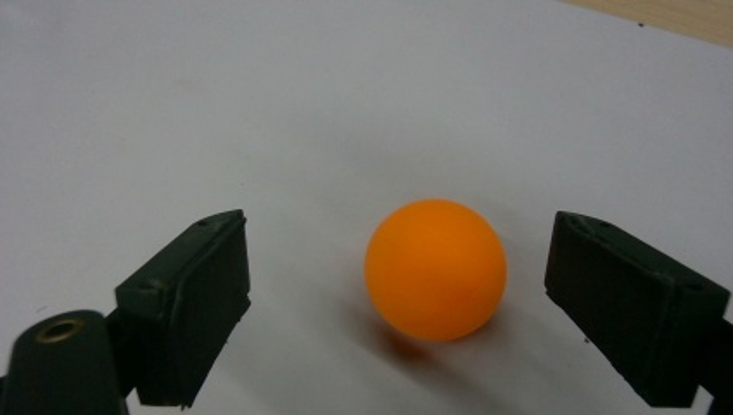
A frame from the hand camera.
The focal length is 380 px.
1. which one is more distant the orange ball seen at (436, 268) or point (270, 327)
Format: JSON
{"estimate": "point (270, 327)"}
2. which one is more distant point (687, 166) or the white table seen at (260, 85)
Format: JSON
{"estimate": "white table seen at (260, 85)"}
3. which one is more distant point (358, 120) or point (42, 66)
Format: JSON
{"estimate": "point (42, 66)"}
4. which one is more distant point (118, 275) or point (362, 87)
Format: JSON
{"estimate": "point (362, 87)"}
